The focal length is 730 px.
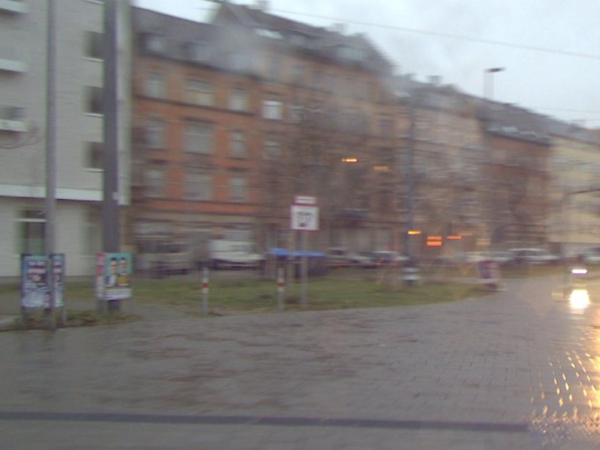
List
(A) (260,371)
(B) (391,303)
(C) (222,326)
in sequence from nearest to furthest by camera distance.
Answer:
(A) (260,371) < (C) (222,326) < (B) (391,303)

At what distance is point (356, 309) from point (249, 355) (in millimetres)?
7055

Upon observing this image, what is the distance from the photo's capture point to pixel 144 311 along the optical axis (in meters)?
16.6

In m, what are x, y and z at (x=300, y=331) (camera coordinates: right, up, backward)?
(0.04, -1.77, -12.88)

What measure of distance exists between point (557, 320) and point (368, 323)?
14.5ft

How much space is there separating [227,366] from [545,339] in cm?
544

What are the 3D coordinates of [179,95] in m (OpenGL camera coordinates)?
(-9.02, 9.61, -60.74)

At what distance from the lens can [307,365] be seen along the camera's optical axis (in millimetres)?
9285

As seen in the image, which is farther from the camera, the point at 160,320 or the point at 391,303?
the point at 391,303

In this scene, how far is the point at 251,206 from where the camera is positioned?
211ft

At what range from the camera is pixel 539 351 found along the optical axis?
10.2 m

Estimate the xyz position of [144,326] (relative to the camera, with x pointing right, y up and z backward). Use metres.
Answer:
(-2.63, -1.72, -13.57)

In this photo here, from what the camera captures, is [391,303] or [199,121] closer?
[391,303]

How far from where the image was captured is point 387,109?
240ft

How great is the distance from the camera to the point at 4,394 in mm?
7803

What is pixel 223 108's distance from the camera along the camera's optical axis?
62.8 metres

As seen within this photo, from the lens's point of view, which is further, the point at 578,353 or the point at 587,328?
the point at 587,328

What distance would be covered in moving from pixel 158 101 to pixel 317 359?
171 ft

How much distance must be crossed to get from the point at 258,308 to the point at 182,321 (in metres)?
3.14

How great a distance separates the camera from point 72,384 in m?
8.28

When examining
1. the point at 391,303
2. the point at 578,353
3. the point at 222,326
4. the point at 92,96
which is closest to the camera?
the point at 578,353

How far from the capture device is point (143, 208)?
53.2 metres

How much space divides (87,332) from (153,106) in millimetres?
48469
